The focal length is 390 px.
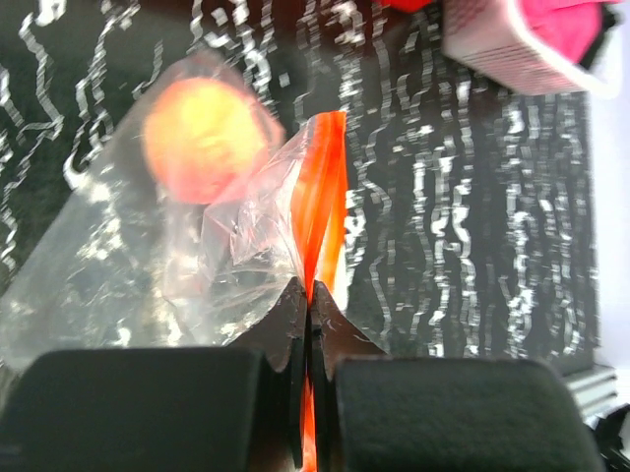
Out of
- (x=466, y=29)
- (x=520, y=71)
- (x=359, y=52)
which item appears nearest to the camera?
(x=359, y=52)

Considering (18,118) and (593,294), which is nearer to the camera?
(18,118)

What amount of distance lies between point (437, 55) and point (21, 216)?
0.446 metres

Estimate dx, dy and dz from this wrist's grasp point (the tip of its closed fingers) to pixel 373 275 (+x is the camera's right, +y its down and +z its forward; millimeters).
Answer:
(58, 16, 227)

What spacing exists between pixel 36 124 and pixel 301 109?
0.197 metres

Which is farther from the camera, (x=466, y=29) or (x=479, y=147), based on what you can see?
(x=479, y=147)

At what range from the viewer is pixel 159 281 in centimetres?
26.2

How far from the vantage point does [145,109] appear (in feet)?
0.867

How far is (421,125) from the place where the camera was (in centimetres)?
43.2

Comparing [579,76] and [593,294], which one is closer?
[579,76]

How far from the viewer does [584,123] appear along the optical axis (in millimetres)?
693

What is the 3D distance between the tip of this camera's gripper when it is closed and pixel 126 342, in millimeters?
166

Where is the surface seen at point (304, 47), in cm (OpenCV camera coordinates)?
(-1.1, -17.4, 34.6)

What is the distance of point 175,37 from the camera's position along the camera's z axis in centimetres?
28.0

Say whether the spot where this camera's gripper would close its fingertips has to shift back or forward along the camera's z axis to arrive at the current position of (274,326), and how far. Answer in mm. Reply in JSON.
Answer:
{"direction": "back", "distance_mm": 53}

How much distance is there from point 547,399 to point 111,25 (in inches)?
12.47

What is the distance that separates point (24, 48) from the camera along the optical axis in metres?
0.228

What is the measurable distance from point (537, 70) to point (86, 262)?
0.498m

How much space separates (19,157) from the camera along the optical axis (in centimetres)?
22.4

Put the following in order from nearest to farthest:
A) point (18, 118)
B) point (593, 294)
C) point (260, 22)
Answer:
point (18, 118) < point (260, 22) < point (593, 294)

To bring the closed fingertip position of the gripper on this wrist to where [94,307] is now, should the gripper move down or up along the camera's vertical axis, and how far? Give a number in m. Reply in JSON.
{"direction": "down", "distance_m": 0.024}

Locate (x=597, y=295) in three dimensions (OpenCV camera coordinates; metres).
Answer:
(0.500, 0.100, 0.676)

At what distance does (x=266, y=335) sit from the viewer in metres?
0.090

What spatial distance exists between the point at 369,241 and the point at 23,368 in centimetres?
28.1

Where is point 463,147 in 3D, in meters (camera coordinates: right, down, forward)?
(0.182, -0.114, 0.474)

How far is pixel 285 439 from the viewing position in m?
0.061

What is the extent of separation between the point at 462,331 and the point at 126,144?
0.397m
